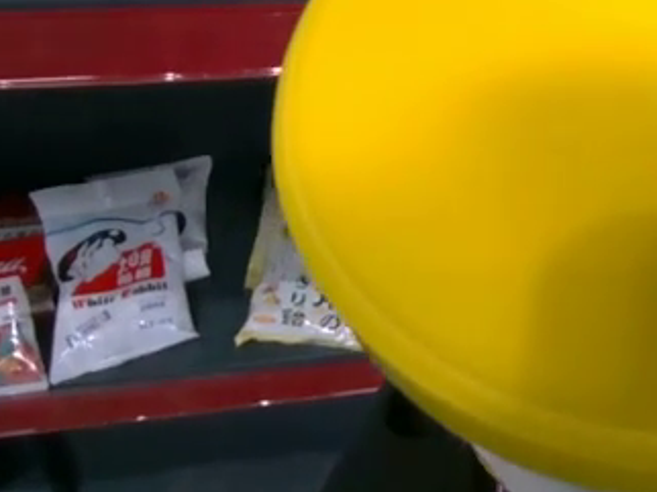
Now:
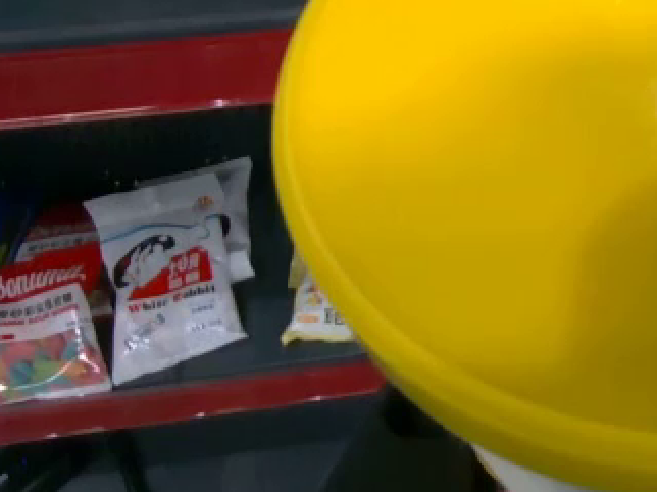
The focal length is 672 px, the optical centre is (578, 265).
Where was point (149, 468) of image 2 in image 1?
[84, 482]
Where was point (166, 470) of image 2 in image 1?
[101, 484]
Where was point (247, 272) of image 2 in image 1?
[203, 271]
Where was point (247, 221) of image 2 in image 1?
[205, 220]
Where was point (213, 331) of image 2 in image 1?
[162, 330]
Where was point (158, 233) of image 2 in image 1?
[108, 228]
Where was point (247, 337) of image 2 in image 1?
[199, 337]
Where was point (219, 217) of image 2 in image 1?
[174, 214]
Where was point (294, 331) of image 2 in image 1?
[250, 332]
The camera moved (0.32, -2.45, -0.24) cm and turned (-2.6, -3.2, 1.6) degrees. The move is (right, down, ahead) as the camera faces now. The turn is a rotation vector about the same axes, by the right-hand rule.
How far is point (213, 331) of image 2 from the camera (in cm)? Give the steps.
Same point in image 1: (162, 330)
Lens distortion: small
With the camera's turn undone = (162, 330) rotated by (2.6, 3.2, -1.6) degrees = (215, 308)
Shift in y = 308 − 331 = -23 px
Pixels from centre = 308 − 265 = 43 px
Depth = (focal length × move down − pixels from centre × move ahead) ÷ shift = (672 × (-2.45) − 43 × (-0.24)) ÷ (-23) = (-1646.4 − (-10.32)) ÷ (-23) = -1636.08 ÷ (-23) = 71.1 cm
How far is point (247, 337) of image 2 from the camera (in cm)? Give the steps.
Same point in image 1: (199, 337)
Lens distortion: small
With the camera's turn undone = (199, 337) rotated by (2.6, 3.2, -1.6) degrees = (250, 314)
Shift in y = 314 − 337 = -23 px
Pixels from centre = 314 − 265 = 49 px
Depth = (focal length × move down − pixels from centre × move ahead) ÷ shift = (672 × (-2.45) − 49 × (-0.24)) ÷ (-23) = (-1646.4 − (-11.76)) ÷ (-23) = -1634.64 ÷ (-23) = 71.1 cm
